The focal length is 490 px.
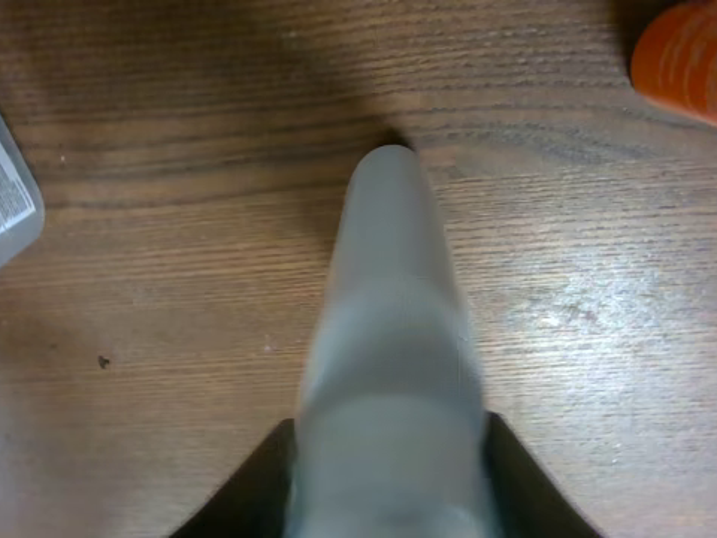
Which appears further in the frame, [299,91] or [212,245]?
[212,245]

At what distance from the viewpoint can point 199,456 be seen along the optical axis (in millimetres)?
223

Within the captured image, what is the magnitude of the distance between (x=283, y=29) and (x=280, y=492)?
0.398 feet

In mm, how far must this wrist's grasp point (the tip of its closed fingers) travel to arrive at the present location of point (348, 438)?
23

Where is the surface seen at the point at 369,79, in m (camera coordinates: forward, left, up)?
(0.143, -0.003, 0.056)

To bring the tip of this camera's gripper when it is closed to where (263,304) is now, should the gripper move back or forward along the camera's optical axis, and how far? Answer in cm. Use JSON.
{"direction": "forward", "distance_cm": 8.7}

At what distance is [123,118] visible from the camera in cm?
15.2

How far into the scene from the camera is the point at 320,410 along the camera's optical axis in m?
0.081

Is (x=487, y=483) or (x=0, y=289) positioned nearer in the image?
(x=487, y=483)

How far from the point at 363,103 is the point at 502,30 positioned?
0.145ft

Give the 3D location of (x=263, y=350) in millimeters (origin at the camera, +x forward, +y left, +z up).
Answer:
(192, 37, -32)

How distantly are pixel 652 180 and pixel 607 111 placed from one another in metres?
0.029

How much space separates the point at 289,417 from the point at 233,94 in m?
0.132

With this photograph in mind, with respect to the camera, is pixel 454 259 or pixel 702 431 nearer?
pixel 454 259

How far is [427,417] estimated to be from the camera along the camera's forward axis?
7.5 centimetres

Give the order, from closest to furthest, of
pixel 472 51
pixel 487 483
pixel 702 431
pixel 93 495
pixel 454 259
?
pixel 487 483 < pixel 472 51 < pixel 454 259 < pixel 702 431 < pixel 93 495

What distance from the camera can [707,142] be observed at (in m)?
0.147

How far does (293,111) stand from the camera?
149 millimetres

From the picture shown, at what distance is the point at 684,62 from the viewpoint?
0.370 feet

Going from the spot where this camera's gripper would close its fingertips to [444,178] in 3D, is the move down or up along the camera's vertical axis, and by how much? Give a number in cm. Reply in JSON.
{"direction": "up", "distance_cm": 6.4}

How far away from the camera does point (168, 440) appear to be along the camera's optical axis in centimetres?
21.9

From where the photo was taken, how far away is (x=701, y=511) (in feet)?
0.747

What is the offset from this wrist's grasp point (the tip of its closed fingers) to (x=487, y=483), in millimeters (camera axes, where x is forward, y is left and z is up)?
(-21, -18, 2)

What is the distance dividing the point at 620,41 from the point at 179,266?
158 mm

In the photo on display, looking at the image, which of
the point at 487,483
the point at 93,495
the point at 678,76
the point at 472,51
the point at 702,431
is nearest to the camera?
the point at 487,483

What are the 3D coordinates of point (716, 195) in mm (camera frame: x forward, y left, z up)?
(155, -117, 24)

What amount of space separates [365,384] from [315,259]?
9.7 cm
